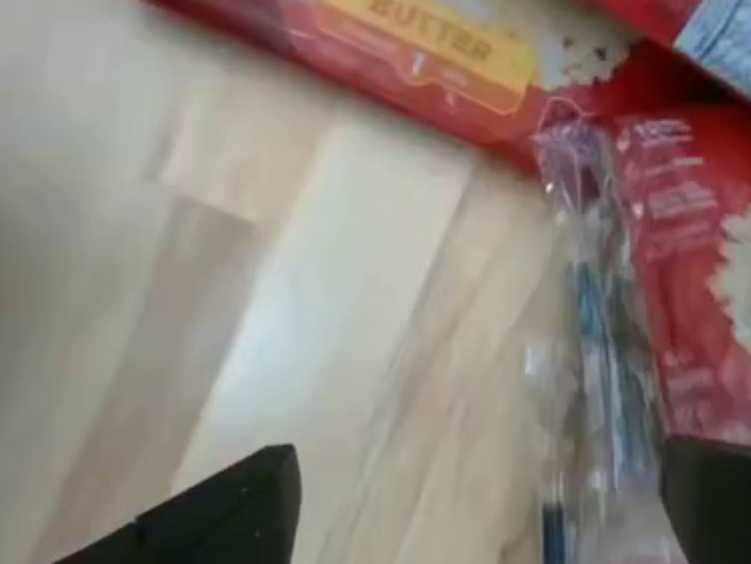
Does the TCP fall short of the popcorn bag @ (433, 37) after 24 cm along its heading? Reply YES or NO.
NO.
Aligning with the popcorn bag @ (433, 37). Lateral correction? Vertical correction? (in centimetres)
Left: 0.6 cm / up: 7.8 cm.
